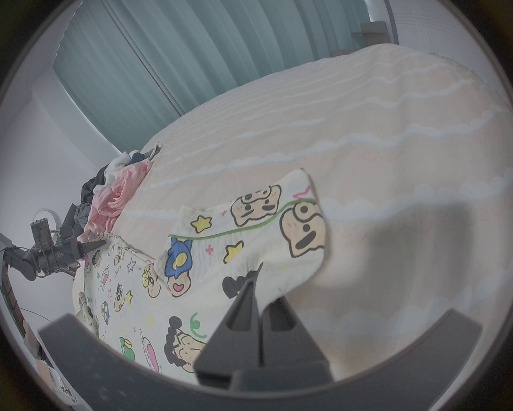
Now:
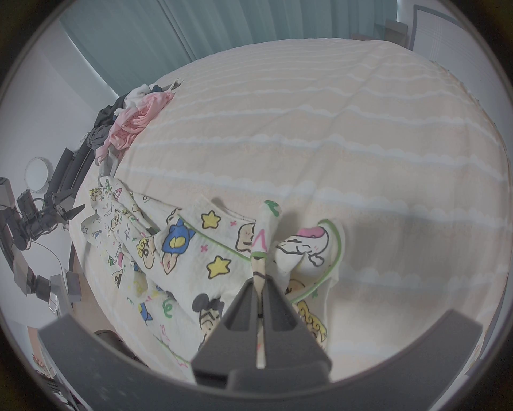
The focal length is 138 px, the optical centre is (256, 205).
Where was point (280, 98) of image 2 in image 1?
[271, 180]
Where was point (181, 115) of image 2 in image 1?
[147, 205]
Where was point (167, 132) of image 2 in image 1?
[133, 232]
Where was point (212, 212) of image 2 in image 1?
moved
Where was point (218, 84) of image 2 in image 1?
[191, 150]
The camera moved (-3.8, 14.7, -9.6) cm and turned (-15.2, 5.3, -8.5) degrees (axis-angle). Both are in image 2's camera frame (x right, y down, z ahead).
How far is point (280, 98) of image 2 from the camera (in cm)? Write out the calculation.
In image 1: (271, 180)
Lens distortion: too large to triangulate
Depth by eye ≈ 22.6 cm
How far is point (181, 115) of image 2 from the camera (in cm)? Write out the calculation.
In image 1: (147, 205)
Lens distortion: too large to triangulate
Depth by eye ≈ 30.5 cm
